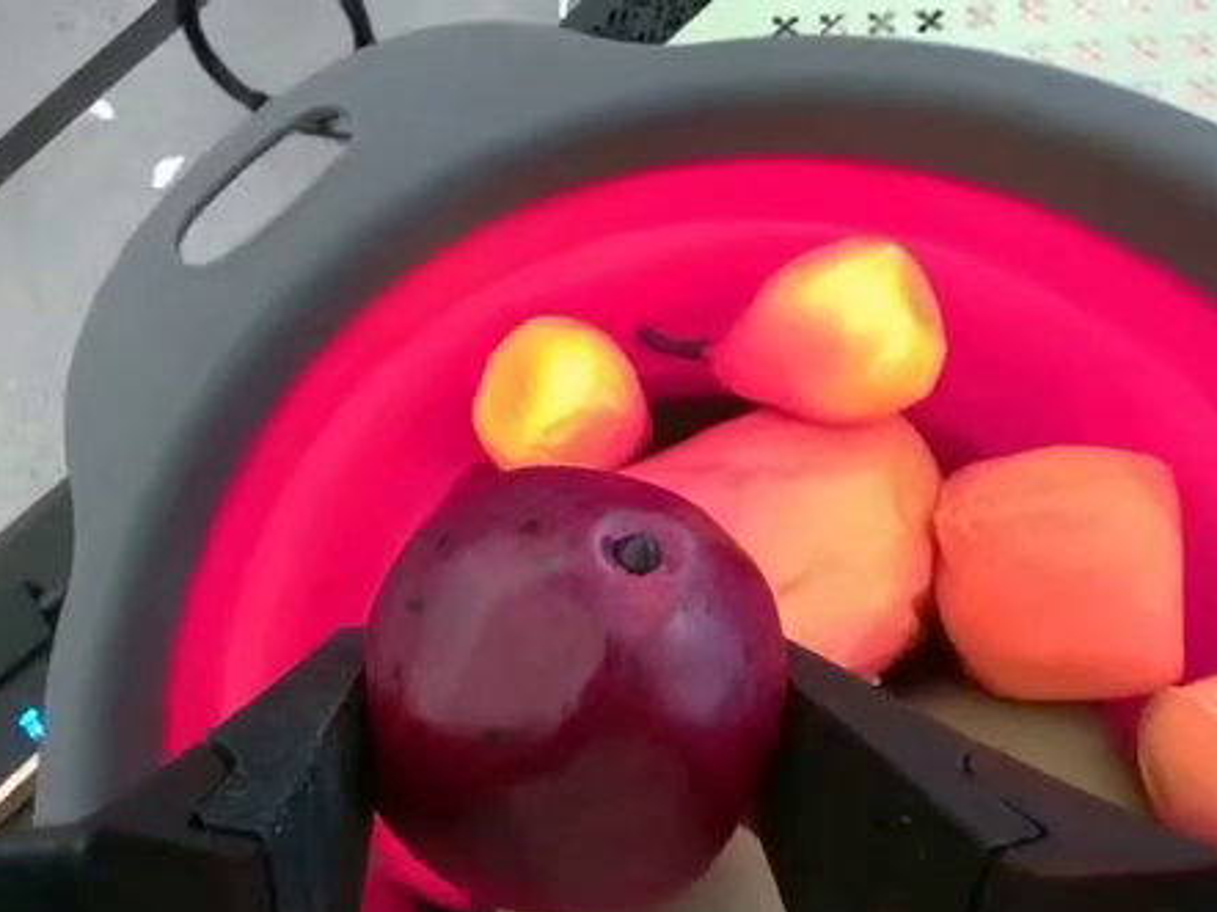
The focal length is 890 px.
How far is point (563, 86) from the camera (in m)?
0.128
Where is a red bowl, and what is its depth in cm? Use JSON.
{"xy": [279, 524], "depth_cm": 14.0}
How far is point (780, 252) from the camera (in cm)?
14.2
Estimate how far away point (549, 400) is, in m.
0.144
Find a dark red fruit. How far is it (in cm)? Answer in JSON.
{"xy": [576, 723], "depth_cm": 7.7}
